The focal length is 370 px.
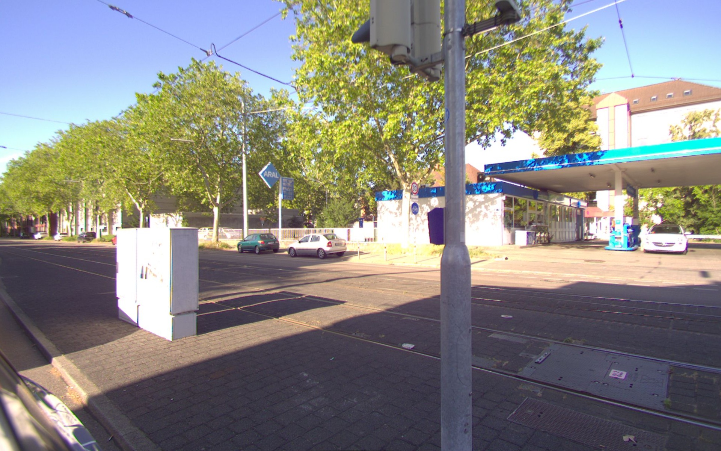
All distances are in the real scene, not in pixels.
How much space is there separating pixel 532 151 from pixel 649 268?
171ft

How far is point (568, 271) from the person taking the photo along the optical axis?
13.5m

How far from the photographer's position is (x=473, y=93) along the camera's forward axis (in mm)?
1960

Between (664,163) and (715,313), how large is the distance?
17.7 meters

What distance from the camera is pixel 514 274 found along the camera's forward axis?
1296 centimetres

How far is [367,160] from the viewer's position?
24645 mm

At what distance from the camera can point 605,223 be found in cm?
4789

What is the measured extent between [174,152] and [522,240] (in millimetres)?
27598

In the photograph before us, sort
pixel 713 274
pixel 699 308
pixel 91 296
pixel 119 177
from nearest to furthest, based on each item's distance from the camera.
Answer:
pixel 699 308 < pixel 91 296 < pixel 713 274 < pixel 119 177

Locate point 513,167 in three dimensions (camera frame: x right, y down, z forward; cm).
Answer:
(933, -325, 2210)

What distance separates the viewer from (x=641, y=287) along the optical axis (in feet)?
30.5

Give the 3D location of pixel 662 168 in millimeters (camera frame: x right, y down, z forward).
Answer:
(17393, -3064, 21218)

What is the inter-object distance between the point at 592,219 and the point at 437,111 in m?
57.0

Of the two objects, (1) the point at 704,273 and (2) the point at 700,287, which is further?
(1) the point at 704,273

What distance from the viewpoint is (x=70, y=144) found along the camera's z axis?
48464 millimetres

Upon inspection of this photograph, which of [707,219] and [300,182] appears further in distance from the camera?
[300,182]

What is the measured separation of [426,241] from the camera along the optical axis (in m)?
26.1

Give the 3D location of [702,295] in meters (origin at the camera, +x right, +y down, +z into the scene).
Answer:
(7.33, 1.46, 7.89)

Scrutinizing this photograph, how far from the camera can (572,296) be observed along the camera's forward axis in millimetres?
7556

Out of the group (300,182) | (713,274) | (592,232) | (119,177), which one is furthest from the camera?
(300,182)

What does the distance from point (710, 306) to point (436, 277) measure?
6024 mm

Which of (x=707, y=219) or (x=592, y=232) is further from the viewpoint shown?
(x=592, y=232)

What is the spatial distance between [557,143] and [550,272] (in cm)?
4189
